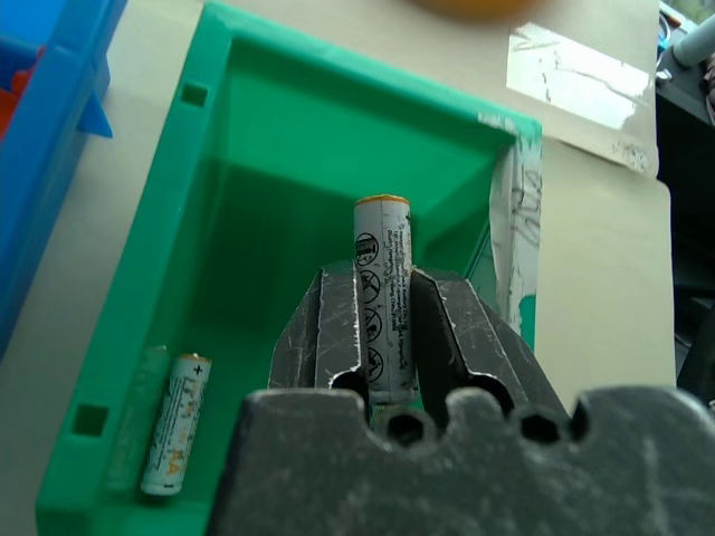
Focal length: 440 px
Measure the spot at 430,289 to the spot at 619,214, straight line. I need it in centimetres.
29.4 cm
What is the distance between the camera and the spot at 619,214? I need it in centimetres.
31.7 cm
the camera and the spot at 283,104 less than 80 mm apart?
no
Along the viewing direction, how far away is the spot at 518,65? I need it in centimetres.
32.0 cm
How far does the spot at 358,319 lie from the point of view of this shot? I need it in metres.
0.073 m
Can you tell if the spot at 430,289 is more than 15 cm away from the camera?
no
